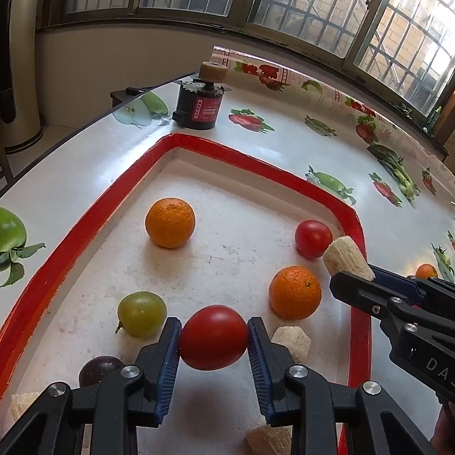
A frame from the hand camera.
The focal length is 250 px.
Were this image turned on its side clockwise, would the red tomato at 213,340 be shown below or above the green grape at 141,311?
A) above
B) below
B
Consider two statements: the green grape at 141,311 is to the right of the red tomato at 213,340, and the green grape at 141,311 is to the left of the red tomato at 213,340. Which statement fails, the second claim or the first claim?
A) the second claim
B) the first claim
B
